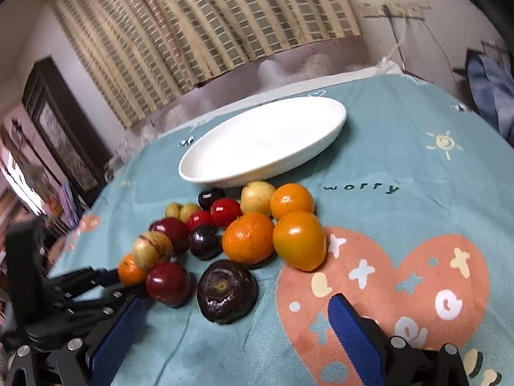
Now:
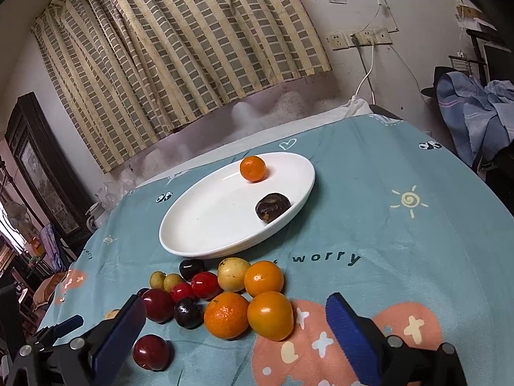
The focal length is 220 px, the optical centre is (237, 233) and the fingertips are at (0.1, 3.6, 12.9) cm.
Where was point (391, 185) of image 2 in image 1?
[425, 129]
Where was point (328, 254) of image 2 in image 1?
[363, 185]
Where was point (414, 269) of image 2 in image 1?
[454, 200]
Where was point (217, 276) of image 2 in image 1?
[240, 202]
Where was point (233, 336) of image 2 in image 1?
[255, 261]
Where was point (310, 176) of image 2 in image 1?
[341, 113]
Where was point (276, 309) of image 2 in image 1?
[308, 231]
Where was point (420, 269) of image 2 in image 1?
[461, 201]
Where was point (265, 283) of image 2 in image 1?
[295, 204]
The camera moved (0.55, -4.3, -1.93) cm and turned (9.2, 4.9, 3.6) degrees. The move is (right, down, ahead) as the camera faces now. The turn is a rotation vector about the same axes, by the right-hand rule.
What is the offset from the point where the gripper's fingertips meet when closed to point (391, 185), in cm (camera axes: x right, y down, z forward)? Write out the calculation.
In image 1: (425, 129)
Lens distortion: too large to triangulate
Depth: about 20.9 cm
Right of the camera: about 18.2 cm
Down from the camera: about -5.6 cm
From the fingertips = (right, down, depth) - fingertips = (18.2, -5.6, 20.9) - (0.1, 3.6, 12.9) = (18.1, -9.2, 8.0) cm
Would closing now pinch that exact spot? no
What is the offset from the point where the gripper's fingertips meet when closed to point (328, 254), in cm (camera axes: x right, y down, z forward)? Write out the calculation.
In image 1: (363, 185)
Lens distortion: too large to triangulate
Depth: about 20.7 cm
Right of the camera: about 9.1 cm
Down from the camera: about 2.1 cm
From the fingertips = (right, down, depth) - fingertips = (9.1, 2.1, 20.7) - (0.1, 3.6, 12.9) = (9.0, -1.5, 7.8) cm
Would closing now pinch that exact spot? no
